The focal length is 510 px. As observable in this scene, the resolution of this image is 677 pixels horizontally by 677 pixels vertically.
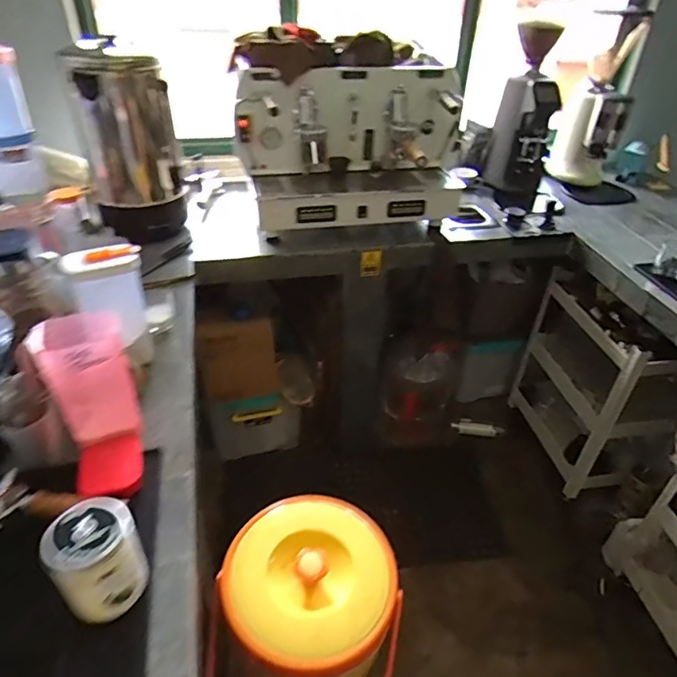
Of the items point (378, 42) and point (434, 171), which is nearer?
point (378, 42)

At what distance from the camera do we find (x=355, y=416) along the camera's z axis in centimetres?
189.9

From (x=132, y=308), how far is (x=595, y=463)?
1.560 m

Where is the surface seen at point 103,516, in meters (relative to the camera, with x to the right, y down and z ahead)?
(-0.289, 0.219, 0.626)

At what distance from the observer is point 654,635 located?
1436 millimetres

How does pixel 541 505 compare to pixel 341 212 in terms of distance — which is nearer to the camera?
pixel 341 212

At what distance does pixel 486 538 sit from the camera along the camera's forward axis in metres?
1.770

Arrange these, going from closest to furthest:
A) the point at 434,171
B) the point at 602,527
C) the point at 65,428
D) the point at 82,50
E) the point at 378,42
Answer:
the point at 65,428 → the point at 82,50 → the point at 378,42 → the point at 434,171 → the point at 602,527

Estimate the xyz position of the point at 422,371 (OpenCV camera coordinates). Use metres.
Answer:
(0.308, 0.121, 1.859)

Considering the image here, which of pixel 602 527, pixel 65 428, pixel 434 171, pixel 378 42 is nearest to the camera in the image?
pixel 65 428

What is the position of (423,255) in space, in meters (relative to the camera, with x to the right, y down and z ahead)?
(0.257, -0.252, 1.539)

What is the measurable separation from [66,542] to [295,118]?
1.184 m

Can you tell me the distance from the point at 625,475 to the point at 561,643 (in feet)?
1.941

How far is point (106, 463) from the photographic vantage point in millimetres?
830

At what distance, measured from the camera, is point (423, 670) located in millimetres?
1447

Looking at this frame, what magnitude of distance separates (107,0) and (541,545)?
256.2 cm

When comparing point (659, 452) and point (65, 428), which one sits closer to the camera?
point (65, 428)

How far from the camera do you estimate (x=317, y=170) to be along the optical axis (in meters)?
1.490

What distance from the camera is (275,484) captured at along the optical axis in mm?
1982

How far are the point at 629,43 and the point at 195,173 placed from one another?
1.397 metres

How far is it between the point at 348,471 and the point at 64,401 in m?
1.278

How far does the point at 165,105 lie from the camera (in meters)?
1.307

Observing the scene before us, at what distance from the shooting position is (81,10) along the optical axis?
1496 millimetres
